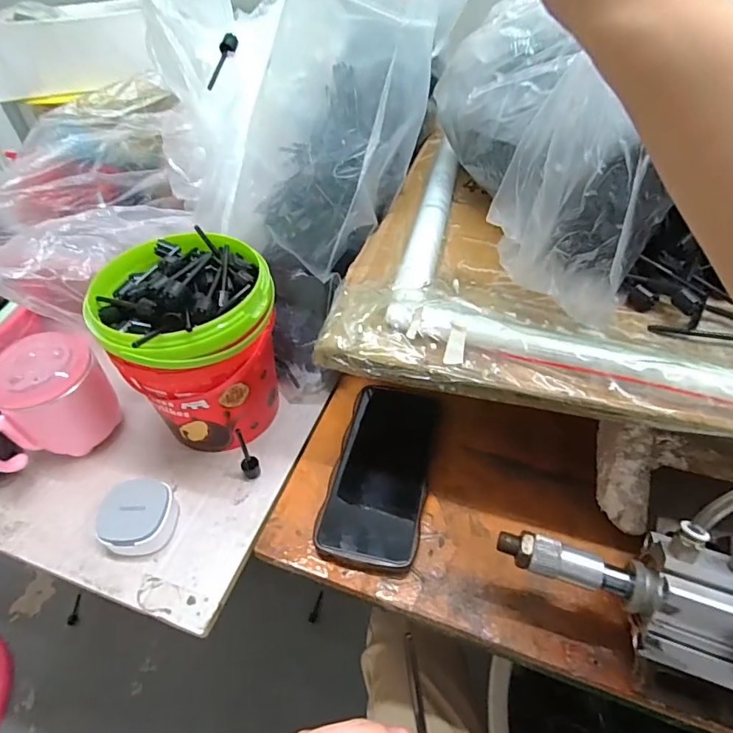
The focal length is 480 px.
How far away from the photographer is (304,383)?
1.569ft

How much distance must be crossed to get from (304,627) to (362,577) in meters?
0.753

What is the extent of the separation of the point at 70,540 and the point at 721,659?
1.465 feet

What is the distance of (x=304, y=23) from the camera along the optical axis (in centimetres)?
48.6

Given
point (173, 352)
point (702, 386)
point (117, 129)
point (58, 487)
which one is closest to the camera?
point (702, 386)

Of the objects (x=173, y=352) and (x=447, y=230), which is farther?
(x=447, y=230)

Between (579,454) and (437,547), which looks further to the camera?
(579,454)

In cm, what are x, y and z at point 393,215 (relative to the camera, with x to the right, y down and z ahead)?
(2.5, -14.2, 45.0)

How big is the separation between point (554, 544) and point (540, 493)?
104mm

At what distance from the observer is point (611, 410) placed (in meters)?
0.291

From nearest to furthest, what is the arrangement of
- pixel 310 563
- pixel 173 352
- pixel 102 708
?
pixel 173 352, pixel 310 563, pixel 102 708

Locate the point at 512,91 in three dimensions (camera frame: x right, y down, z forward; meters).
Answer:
(0.111, -0.208, 0.360)

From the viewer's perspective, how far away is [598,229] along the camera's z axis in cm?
26.2

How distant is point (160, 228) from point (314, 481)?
28.2cm

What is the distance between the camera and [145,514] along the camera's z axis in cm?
36.9

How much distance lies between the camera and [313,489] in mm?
401

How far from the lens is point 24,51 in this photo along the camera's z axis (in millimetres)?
629

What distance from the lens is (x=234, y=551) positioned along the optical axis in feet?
1.223

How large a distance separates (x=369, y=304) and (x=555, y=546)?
0.205 meters

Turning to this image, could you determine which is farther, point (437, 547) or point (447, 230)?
point (447, 230)

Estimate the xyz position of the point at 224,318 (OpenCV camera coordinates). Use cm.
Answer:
(-10.0, -3.4, 33.5)

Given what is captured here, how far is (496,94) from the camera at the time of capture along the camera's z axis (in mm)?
371

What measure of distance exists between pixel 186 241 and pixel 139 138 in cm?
30.2
